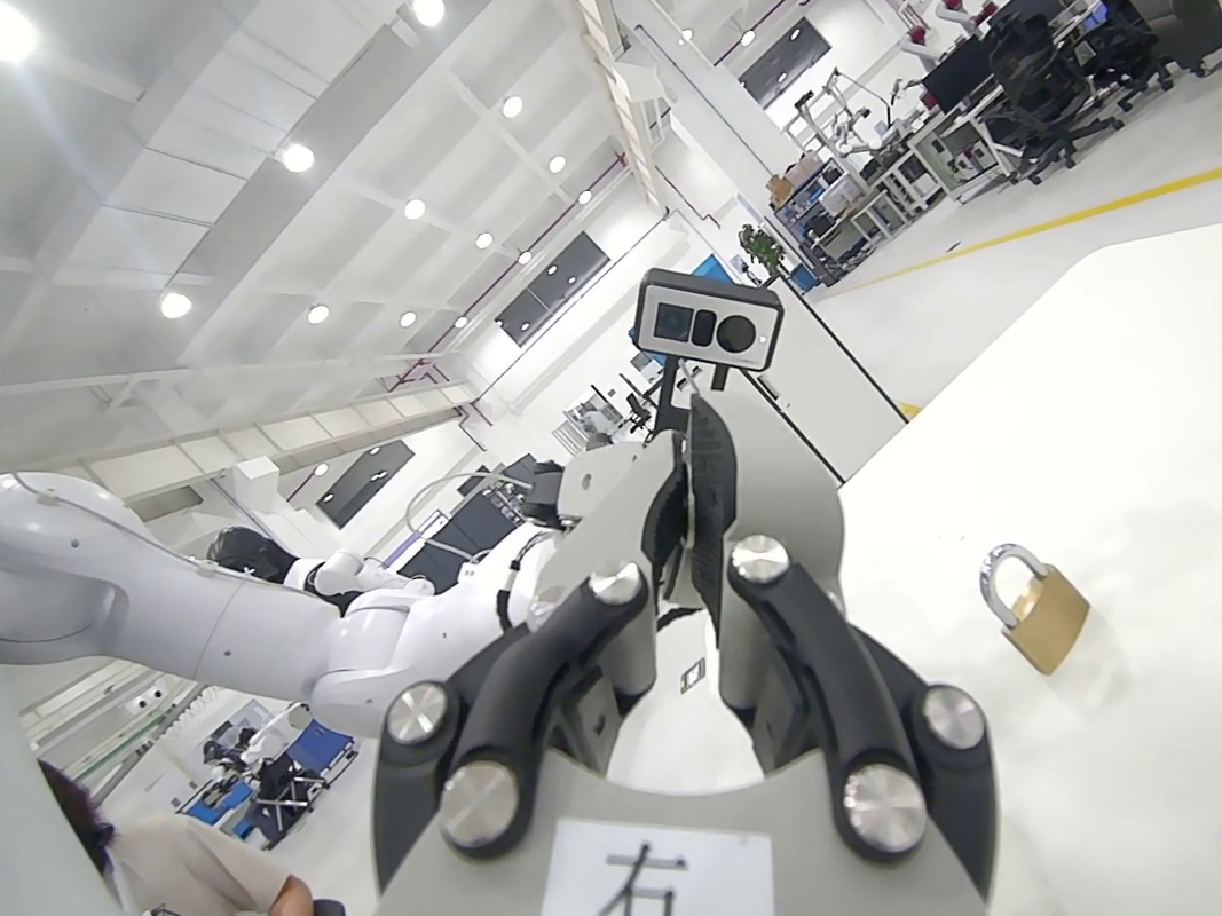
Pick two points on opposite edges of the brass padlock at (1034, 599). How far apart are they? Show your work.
True size ≈ 4.1 cm
Edges: (1002, 631), (1061, 573)
Apparent size = √((1061 − 1002)² + (631 − 573)²) = 83 px
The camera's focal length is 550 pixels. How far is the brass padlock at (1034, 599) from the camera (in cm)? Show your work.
Distance from the camera = focal length × true size ÷ apparent size = 550 × 4.1 ÷ 83 = 27.2 cm
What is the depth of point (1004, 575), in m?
0.332
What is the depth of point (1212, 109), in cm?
241.7
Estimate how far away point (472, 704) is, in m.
0.073
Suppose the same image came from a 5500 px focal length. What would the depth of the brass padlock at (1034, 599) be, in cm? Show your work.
Distance from the camera = focal length × true size ÷ apparent size = 5500 × 4.1 ÷ 83 = 271.7 cm
